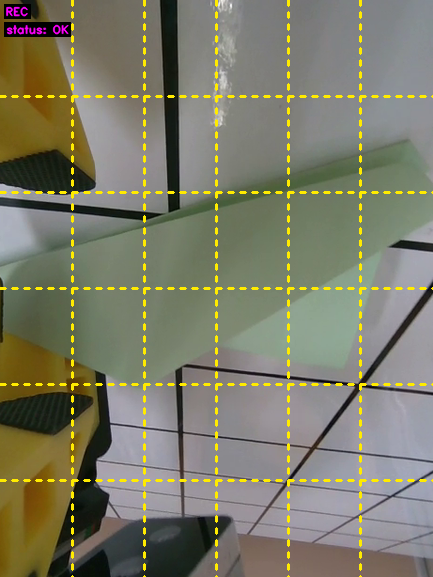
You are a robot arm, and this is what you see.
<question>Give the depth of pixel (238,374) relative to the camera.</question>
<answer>~20.7 cm</answer>
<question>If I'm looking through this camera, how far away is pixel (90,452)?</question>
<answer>~14.1 cm</answer>
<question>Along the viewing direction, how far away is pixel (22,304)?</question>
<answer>~14.0 cm</answer>
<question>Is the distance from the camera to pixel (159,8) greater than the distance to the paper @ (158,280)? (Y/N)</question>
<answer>N</answer>
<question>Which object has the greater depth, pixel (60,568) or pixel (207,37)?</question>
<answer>pixel (60,568)</answer>
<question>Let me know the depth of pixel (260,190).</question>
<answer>~11.9 cm</answer>
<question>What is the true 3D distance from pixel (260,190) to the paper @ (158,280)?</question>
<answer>~4.8 cm</answer>
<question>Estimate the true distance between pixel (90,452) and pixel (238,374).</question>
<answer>~9.0 cm</answer>
